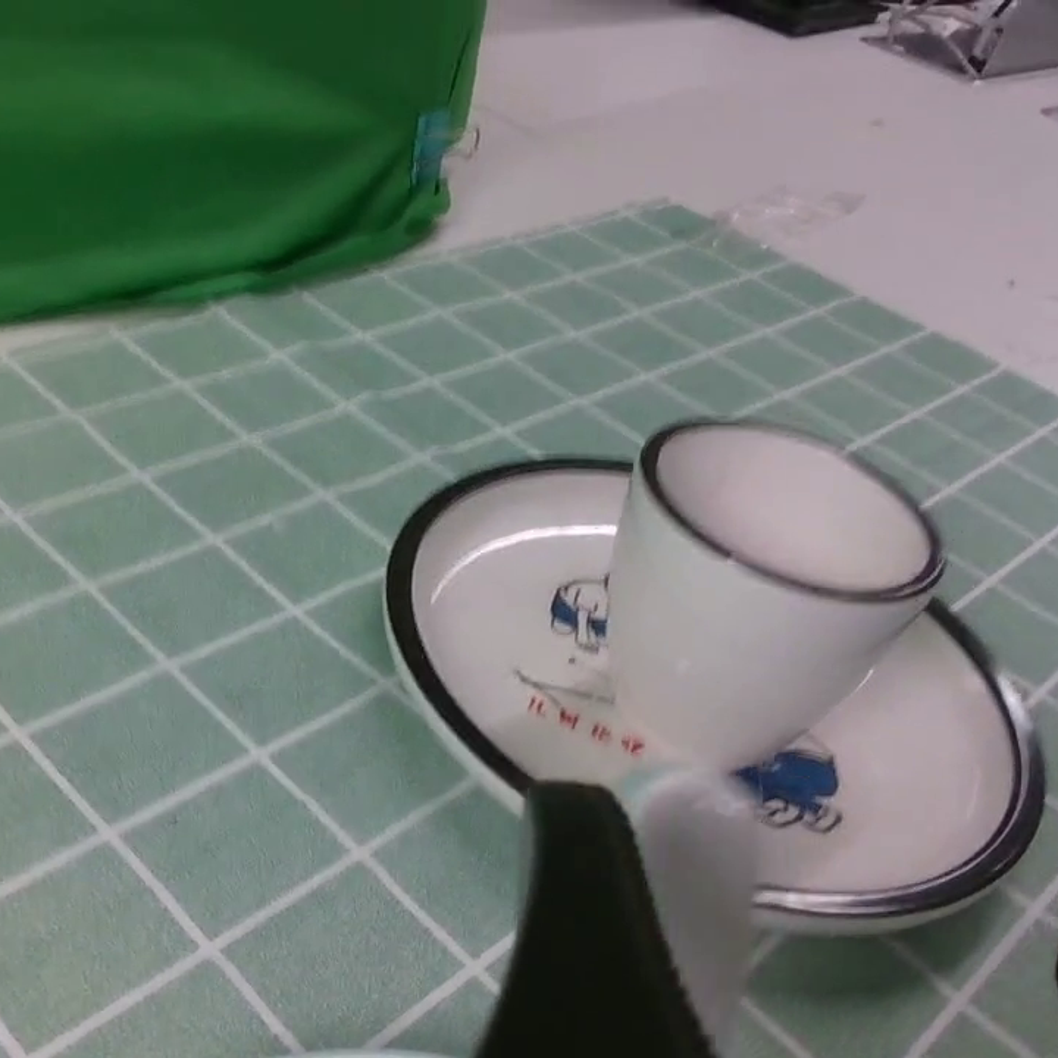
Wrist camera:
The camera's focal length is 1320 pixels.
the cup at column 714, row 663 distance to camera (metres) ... 0.328
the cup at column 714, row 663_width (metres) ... 0.074
